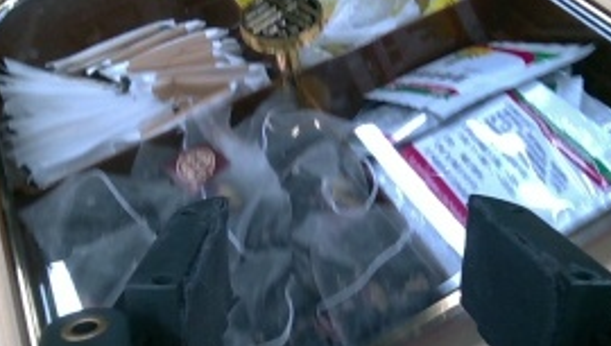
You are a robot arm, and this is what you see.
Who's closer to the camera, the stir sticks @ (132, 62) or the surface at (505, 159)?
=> The surface at (505, 159)
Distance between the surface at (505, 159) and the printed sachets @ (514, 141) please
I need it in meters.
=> 0.009 meters
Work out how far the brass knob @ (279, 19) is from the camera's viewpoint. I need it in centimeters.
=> 19.3 centimeters
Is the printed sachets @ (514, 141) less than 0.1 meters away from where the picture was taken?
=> No
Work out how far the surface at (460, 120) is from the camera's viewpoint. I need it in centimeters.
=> 19.5 centimeters
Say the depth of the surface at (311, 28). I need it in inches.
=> 7.4 inches
